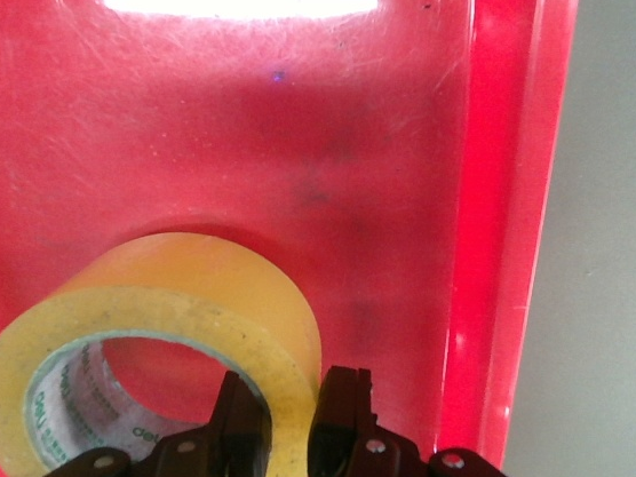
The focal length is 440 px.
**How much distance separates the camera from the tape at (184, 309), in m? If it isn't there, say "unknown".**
0.123 m

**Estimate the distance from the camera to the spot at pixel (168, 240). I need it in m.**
0.158 m

